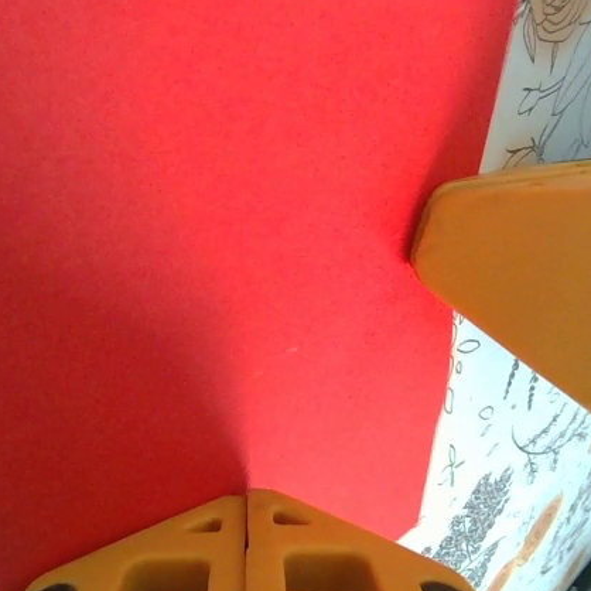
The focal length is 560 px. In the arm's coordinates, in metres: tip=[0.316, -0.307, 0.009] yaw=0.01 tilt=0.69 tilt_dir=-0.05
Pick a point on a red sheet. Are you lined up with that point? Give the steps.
Red sheet: at (135, 192)
Where the gripper would land if it went straight down: (240, 516)
Gap right in the image ≈ -0.014 m
Gap up in the image ≈ 0.058 m
Image right, in the arm's axes = (cos(yaw), sin(yaw)) = (cos(0.01), sin(0.01)) = (1.000, 0.010)
Image up, in the arm's axes = (-sin(yaw), cos(yaw)) = (-0.010, 1.000)
Move = gap right × image right + gap up × image up = -0.014 × (1.000, 0.010) + 0.058 × (-0.010, 1.000) = (-0.015, 0.058) m
Target = tip + move = (0.316, -0.307) + (-0.015, 0.058) = (0.301, -0.249) m
Length of the move = √((-0.015)² + 0.058²) = 0.060 m
Lined up (within 0.02 m)? 0.060 ≥ 0.02, so no
